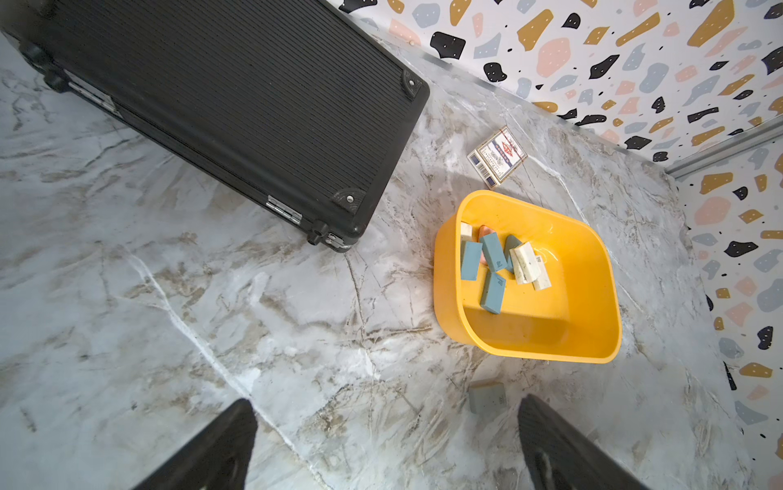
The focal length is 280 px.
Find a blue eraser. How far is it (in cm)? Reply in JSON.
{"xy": [493, 293], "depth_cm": 33.8}
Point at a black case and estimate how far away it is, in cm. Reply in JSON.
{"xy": [262, 87], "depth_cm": 23.7}
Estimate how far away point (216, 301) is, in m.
0.238
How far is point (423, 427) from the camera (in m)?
0.281
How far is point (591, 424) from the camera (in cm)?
36.9
